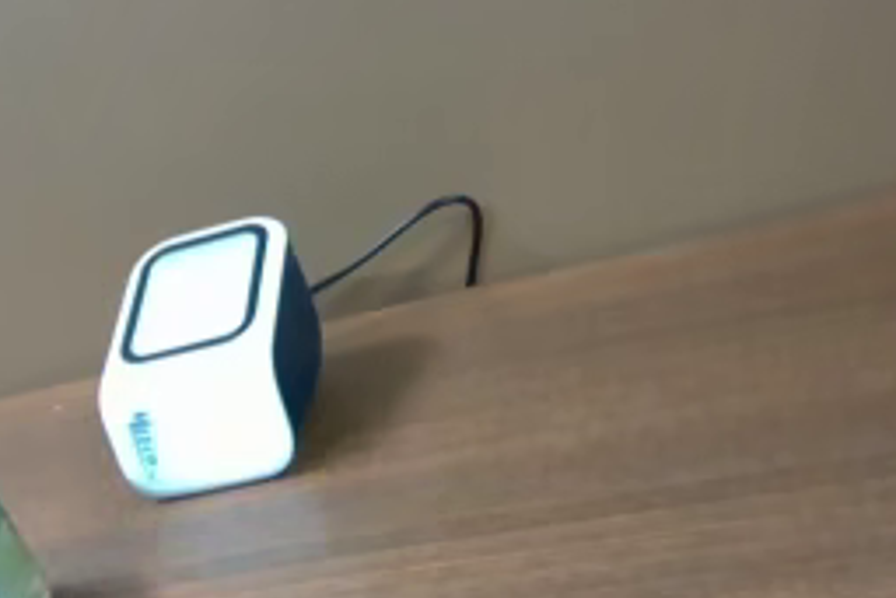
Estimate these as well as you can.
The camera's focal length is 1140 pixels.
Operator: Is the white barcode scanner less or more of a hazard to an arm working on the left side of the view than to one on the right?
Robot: more
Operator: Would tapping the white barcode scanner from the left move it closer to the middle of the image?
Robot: yes
